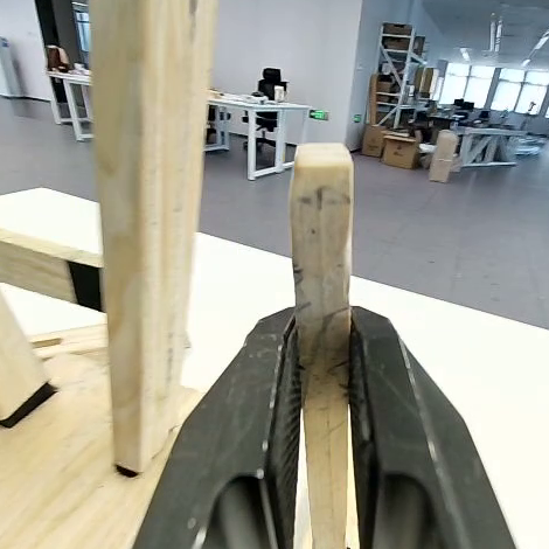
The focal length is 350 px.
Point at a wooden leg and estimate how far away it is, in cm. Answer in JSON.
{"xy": [322, 180], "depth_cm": 7.5}
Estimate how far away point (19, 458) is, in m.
0.207
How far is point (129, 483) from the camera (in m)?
0.201
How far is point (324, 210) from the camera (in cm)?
7.6
